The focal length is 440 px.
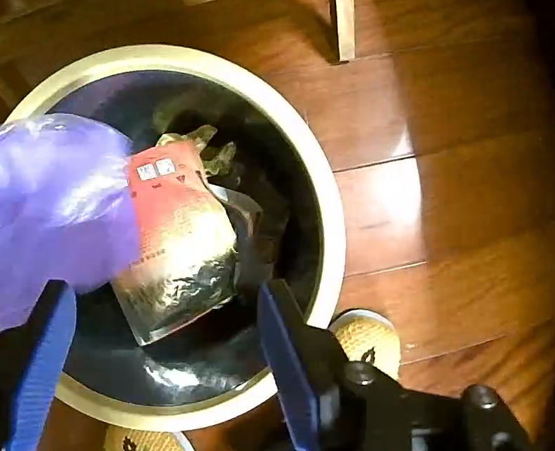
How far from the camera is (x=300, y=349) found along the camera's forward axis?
96 millimetres

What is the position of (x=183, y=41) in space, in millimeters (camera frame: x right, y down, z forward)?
(-106, -220, 479)

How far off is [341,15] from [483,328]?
40.7cm

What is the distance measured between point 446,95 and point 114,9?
0.39 meters

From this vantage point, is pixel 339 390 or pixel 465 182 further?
pixel 465 182

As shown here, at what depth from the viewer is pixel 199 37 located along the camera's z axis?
1.570 ft

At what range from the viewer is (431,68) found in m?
0.48

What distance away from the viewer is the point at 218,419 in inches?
9.86

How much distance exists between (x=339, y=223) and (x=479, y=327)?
37.7cm

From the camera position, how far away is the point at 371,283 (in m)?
0.50

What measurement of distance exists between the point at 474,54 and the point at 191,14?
36.0 cm

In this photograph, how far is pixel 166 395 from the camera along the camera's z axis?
0.934 feet

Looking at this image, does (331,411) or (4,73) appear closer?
(331,411)

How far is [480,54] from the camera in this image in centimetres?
47.7

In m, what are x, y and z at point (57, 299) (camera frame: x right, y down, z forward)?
(-0.057, 0.021, 0.103)

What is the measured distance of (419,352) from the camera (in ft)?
1.67

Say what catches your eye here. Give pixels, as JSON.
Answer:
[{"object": "crumpled purple plastic bag", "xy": [46, 215]}]
